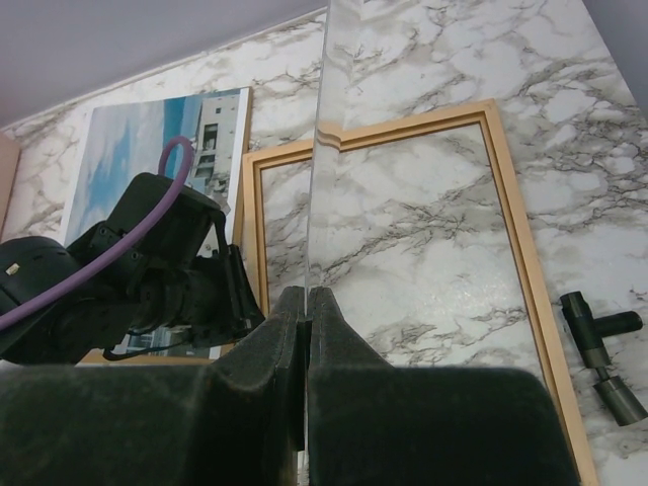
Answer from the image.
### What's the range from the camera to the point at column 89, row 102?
68.0cm

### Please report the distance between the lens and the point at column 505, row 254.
45.4cm

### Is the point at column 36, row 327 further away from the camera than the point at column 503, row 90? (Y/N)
N

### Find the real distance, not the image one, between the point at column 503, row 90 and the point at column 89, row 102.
66.3cm

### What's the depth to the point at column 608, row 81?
48.1cm

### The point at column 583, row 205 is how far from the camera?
44.9cm

